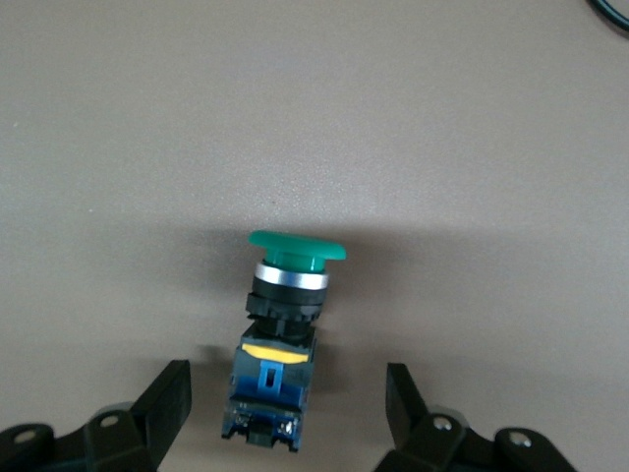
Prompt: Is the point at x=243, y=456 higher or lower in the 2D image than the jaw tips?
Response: lower

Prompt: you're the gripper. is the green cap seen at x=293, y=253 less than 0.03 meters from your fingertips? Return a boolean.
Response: false

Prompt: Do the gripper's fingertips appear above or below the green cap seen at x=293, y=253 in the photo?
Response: below

